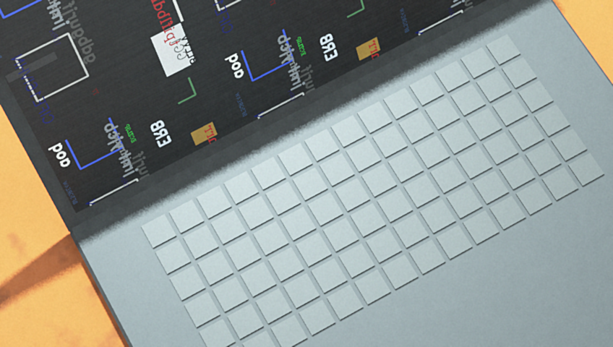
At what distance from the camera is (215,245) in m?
0.824

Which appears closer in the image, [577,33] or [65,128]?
[65,128]

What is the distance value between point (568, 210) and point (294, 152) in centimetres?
17.1

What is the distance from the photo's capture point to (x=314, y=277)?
0.816 metres

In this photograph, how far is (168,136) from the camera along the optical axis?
82.3cm

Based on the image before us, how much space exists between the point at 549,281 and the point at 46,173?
30.4cm

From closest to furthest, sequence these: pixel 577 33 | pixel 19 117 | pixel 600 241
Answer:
pixel 19 117 < pixel 600 241 < pixel 577 33

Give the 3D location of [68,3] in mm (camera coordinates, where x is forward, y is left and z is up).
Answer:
(742, 130, 93)

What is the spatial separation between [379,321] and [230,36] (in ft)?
0.622

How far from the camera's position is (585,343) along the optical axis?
2.618 feet

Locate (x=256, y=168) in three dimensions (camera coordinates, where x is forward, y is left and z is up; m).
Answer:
(0.842, 0.031, 0.003)

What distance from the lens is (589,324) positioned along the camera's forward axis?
2.631 feet

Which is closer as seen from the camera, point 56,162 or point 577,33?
point 56,162

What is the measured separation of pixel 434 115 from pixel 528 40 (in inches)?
3.20

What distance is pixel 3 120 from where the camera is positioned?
87.2 centimetres

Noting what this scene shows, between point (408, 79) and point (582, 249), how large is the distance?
0.500 ft

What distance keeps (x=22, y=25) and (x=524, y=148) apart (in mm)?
314

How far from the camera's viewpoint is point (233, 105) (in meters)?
0.831

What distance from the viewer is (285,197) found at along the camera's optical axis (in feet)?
2.738

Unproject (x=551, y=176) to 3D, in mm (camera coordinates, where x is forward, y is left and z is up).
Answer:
(836, -150, -2)

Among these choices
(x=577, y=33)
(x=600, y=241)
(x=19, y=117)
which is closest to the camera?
(x=19, y=117)

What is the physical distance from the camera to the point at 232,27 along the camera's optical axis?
2.620ft
